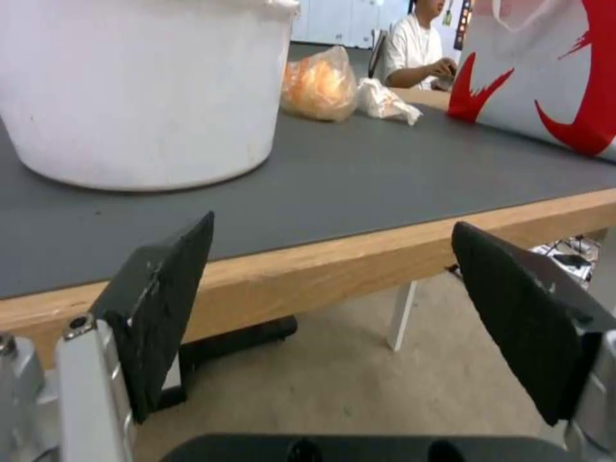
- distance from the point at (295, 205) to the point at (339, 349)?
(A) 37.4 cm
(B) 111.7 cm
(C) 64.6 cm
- (B) 111.7 cm
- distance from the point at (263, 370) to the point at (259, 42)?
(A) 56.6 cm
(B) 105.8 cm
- (B) 105.8 cm
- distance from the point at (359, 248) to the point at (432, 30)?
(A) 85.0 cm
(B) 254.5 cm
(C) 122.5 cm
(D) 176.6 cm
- (B) 254.5 cm
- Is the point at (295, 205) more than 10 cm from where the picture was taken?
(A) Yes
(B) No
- (A) Yes
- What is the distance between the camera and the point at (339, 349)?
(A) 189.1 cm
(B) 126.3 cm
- (B) 126.3 cm
